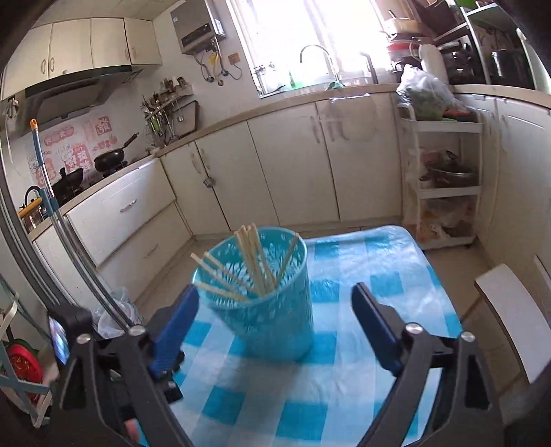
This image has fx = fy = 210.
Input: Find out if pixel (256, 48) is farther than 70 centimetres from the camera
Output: Yep.
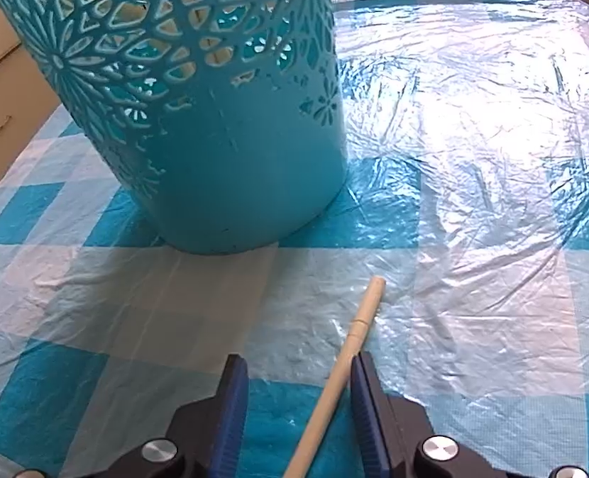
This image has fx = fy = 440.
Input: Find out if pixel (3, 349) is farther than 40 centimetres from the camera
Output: Nope.
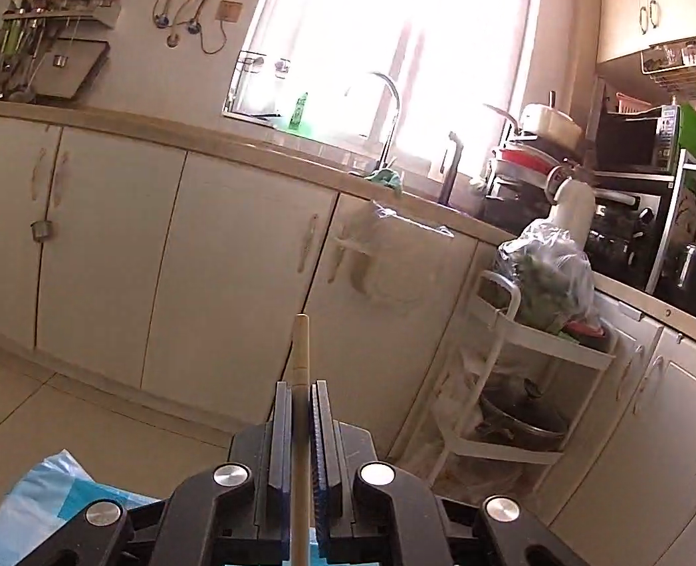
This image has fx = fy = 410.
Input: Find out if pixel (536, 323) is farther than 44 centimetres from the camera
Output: Yep.
